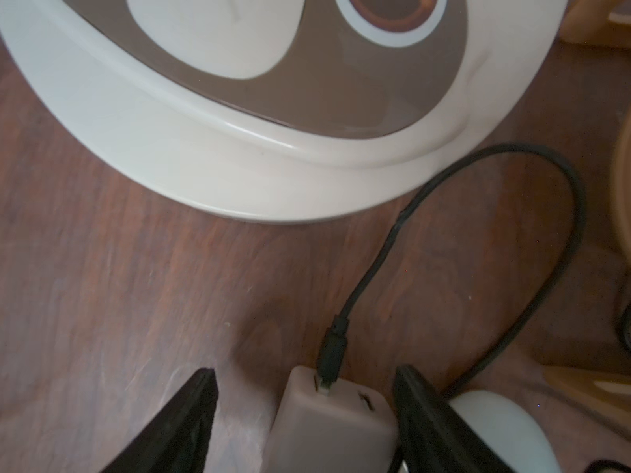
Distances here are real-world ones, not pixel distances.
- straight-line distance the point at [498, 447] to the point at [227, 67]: 16 centimetres
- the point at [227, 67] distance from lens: 9 centimetres
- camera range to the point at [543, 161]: 12 centimetres
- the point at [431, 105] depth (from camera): 10 centimetres
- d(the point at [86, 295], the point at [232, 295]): 6 centimetres
